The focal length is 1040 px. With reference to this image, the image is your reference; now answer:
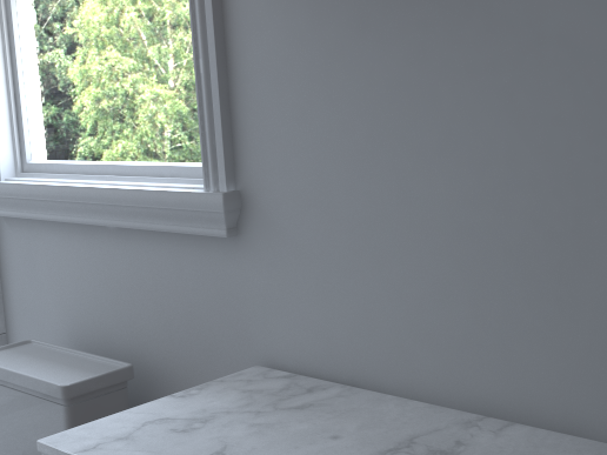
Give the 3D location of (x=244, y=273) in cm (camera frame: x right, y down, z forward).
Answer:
(-13, 10, 219)

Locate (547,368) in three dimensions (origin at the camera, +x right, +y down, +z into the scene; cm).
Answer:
(39, 23, 172)

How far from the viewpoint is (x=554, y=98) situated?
1631 mm

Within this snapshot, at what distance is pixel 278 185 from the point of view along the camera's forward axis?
2080 mm

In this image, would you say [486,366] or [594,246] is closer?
[594,246]

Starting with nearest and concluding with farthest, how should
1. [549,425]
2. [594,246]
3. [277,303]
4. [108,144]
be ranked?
[594,246] → [549,425] → [277,303] → [108,144]

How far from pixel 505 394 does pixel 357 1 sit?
0.73 meters

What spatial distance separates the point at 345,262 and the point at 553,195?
0.47 metres

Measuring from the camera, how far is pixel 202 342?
233 cm

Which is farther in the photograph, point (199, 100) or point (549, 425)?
point (199, 100)

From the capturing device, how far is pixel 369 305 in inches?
77.3

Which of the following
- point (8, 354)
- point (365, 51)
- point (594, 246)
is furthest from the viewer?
point (8, 354)

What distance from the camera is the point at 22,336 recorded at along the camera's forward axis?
113 inches

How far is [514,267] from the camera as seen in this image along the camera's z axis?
1731mm

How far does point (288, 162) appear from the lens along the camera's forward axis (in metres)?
2.05

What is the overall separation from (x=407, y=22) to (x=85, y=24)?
42.2ft

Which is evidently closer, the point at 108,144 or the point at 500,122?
the point at 500,122

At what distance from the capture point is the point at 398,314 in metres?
1.92

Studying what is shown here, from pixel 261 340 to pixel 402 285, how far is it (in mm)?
413

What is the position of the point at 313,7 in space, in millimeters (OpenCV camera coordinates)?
(18, -411, 1940)

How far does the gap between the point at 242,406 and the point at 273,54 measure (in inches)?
26.7

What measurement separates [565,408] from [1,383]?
53.6 inches

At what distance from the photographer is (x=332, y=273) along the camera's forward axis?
2.02 meters
